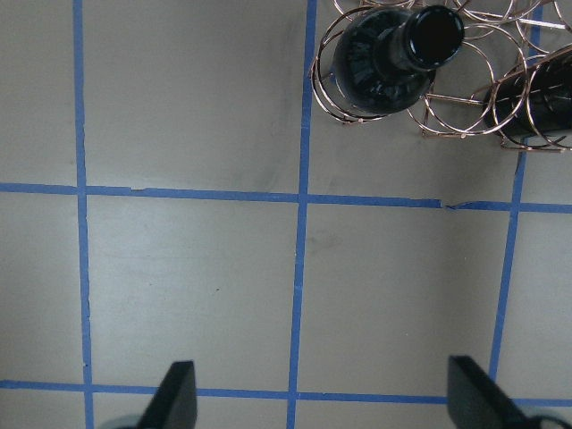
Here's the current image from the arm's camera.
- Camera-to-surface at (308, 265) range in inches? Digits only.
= 18.5
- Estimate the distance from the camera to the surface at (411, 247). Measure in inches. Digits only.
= 18.4
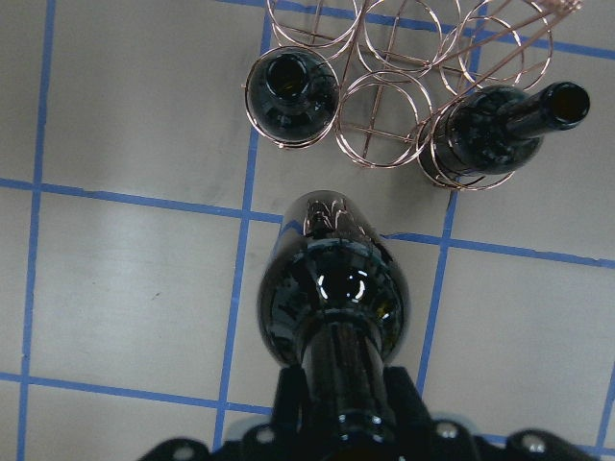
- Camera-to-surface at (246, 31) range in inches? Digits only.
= 19.6
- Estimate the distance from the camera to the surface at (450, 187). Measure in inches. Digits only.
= 20.1
